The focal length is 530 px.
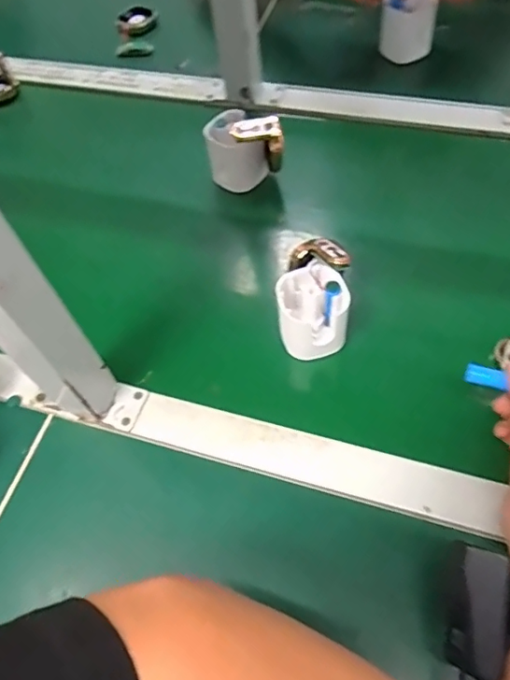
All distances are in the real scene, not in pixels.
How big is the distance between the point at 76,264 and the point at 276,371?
9.70 inches

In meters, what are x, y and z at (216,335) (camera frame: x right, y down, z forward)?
(-0.039, -0.004, 0.536)

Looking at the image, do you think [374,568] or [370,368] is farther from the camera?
[370,368]

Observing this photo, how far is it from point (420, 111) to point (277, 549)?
52.8cm

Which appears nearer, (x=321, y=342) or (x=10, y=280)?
(x=10, y=280)

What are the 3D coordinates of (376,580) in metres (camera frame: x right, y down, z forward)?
(0.092, 0.181, 0.395)

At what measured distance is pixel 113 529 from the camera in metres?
0.44

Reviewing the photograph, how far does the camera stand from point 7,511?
42.2 cm

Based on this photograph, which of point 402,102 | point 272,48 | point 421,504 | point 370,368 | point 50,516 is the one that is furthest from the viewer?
point 272,48

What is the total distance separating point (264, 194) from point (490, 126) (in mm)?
281

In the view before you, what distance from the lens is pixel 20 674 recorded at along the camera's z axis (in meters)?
0.21

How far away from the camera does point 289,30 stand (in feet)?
2.58

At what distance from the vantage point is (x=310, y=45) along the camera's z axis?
790 millimetres

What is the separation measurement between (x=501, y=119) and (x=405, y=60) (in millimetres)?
159

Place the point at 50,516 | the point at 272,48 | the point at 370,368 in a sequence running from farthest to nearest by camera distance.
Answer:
the point at 272,48, the point at 370,368, the point at 50,516

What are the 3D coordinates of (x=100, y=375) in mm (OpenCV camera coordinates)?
(-129, 29, 439)

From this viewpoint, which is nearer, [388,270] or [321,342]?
[321,342]

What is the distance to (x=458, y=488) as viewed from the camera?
0.40 metres

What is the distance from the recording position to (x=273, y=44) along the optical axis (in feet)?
2.56

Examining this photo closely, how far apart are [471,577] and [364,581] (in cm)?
11.4

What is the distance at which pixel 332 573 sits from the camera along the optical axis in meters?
0.41

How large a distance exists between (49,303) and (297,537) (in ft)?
0.87

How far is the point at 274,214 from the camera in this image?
0.59m
